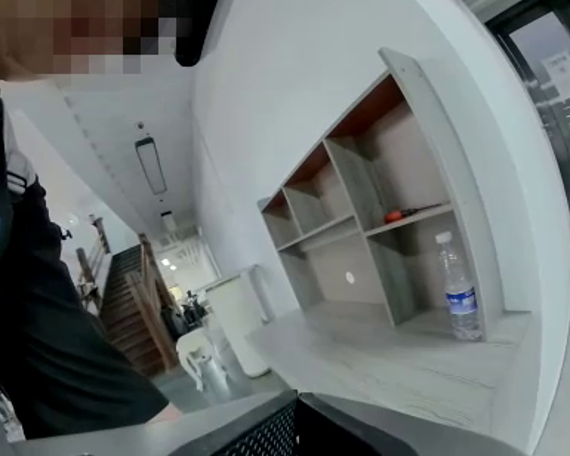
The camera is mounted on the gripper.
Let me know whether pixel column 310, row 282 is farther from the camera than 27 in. Yes.
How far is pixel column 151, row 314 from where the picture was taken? 95.2 in.
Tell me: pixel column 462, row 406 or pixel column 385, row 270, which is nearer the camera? Pixel column 462, row 406.
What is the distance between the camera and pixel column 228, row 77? 53.9 in.
